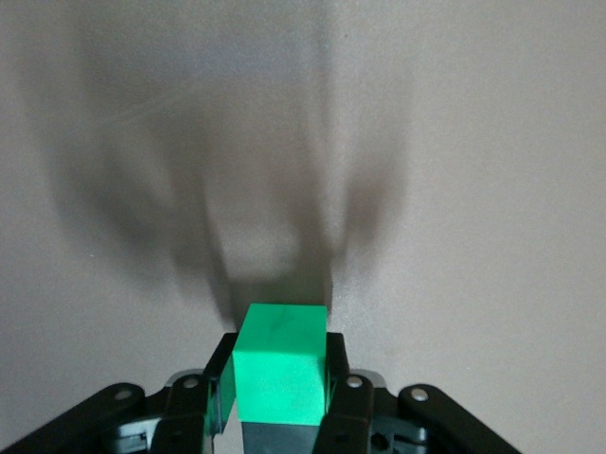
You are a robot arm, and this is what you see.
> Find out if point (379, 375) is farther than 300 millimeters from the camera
no
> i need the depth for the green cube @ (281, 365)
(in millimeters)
132 millimeters
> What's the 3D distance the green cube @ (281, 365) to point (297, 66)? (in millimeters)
108 millimeters
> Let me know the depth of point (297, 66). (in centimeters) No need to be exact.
13 centimeters
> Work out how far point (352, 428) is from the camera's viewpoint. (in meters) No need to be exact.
0.09 meters
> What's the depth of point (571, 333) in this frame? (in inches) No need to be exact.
7 inches
